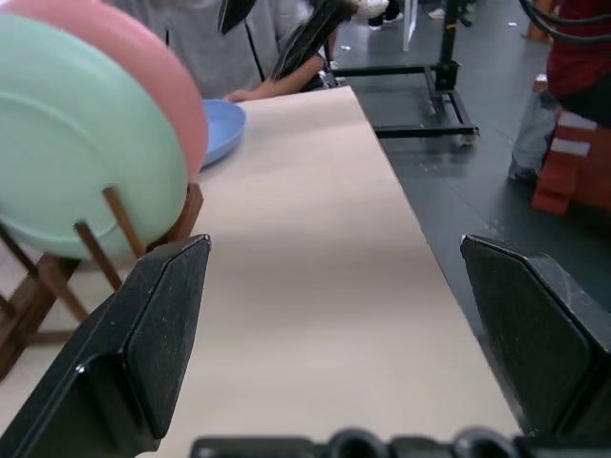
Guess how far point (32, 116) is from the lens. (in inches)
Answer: The camera is 9.0 inches from point (32, 116).
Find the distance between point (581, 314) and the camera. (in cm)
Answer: Point (581, 314) sits about 6.3 centimetres away.
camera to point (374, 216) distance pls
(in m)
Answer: Roughly 0.356 metres from the viewpoint.
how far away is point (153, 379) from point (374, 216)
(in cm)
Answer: It comes to 30.7 centimetres.
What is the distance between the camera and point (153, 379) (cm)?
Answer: Close to 6.6 centimetres.
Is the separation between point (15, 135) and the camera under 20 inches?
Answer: Yes.
